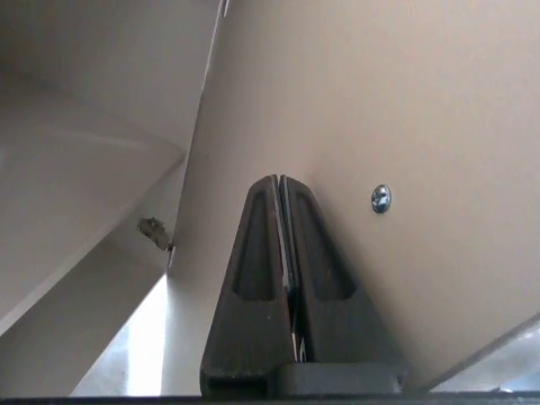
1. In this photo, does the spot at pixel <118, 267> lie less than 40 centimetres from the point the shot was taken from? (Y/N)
N
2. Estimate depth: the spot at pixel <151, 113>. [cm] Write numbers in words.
forty-six centimetres
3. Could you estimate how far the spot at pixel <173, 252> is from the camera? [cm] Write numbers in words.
fifty-seven centimetres
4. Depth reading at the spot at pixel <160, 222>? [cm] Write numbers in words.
fifty-six centimetres
